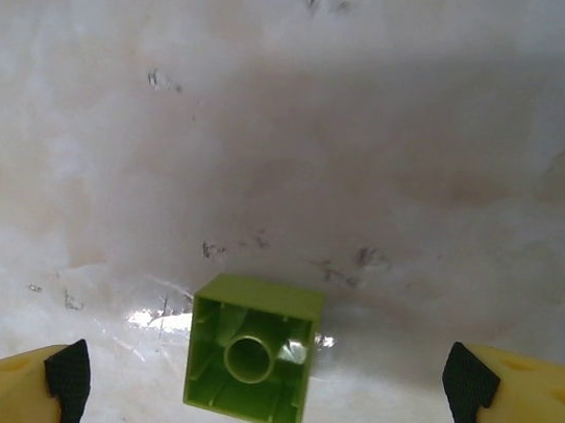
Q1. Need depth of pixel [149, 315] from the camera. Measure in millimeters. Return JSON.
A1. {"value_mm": 132}

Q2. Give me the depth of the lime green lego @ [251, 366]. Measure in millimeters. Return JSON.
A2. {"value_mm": 109}

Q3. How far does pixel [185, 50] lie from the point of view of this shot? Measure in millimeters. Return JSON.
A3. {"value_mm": 120}

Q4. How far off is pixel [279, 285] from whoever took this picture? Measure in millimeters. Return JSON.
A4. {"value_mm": 120}

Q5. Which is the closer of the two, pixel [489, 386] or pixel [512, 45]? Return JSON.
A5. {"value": "pixel [489, 386]"}

